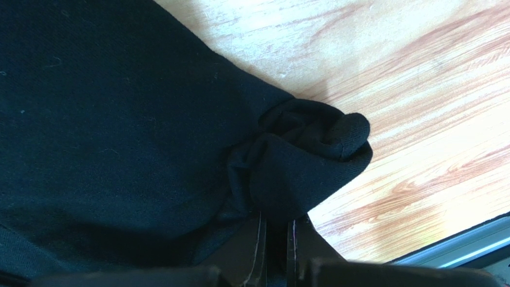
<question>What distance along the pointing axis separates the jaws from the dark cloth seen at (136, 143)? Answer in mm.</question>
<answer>10 mm</answer>
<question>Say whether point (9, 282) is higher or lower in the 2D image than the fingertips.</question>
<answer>lower</answer>
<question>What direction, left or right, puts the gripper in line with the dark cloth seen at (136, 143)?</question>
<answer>left</answer>
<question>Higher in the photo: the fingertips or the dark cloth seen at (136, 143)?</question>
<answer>the dark cloth seen at (136, 143)</answer>
